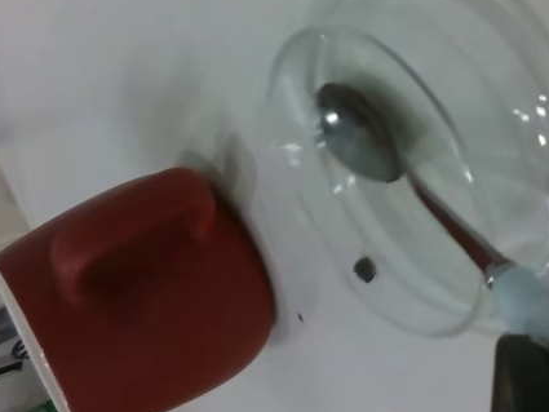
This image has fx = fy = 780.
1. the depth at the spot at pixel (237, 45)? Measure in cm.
About 25.7 centimeters.
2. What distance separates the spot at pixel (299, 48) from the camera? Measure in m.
Approximately 0.220 meters.
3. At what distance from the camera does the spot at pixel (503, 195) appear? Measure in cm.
Looks like 17.3 centimeters.
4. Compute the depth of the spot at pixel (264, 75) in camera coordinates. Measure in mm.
Its depth is about 249 millimeters.
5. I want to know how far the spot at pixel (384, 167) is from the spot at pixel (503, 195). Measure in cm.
roughly 3.0 centimeters
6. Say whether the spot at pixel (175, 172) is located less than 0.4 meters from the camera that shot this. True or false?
True
